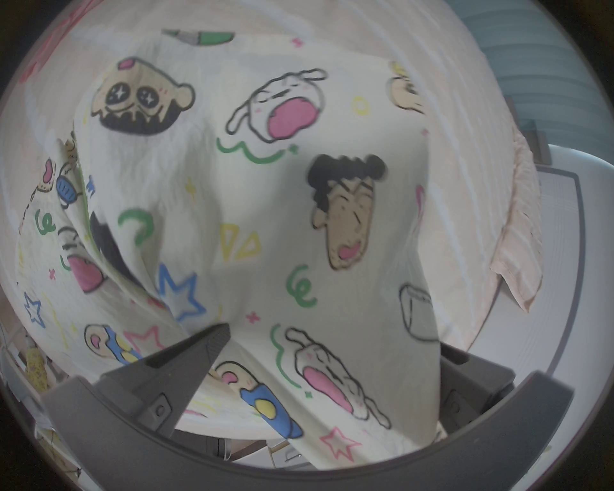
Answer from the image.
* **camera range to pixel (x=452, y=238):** 6.1 in.
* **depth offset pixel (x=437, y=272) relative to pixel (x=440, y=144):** 1.6 in.
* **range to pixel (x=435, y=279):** 6.3 in.
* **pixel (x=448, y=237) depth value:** 6.0 in.
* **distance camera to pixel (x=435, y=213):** 5.3 in.
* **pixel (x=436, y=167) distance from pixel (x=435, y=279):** 4.8 in.
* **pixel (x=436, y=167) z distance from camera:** 4.8 in.
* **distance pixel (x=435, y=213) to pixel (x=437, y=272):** 2.8 in.
